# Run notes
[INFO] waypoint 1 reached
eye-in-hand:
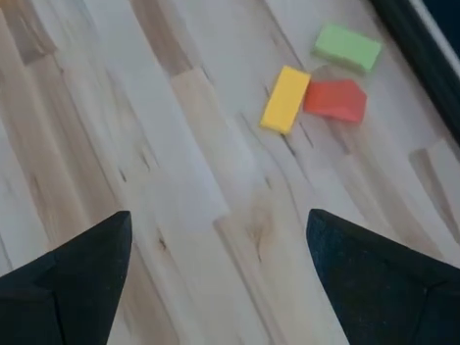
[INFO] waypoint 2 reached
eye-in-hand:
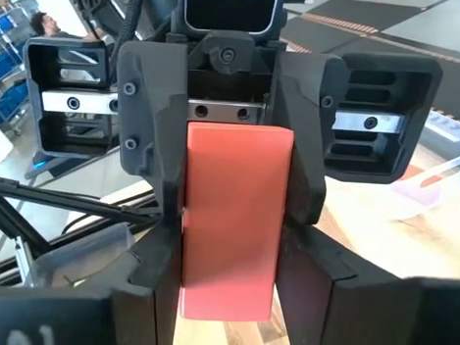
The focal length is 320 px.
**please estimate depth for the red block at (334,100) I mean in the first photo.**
About 0.301 m from the camera.

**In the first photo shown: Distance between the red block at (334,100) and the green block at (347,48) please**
I get 0.056 m.

